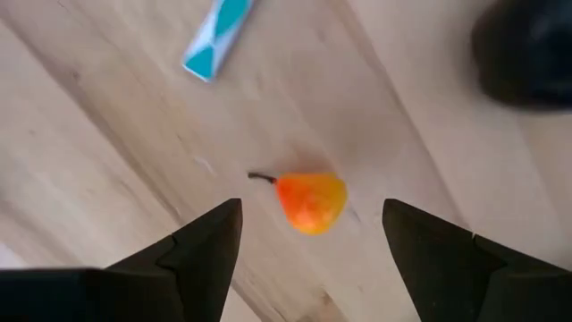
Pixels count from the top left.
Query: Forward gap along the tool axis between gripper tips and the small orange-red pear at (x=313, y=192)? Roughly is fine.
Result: 0.02 m.
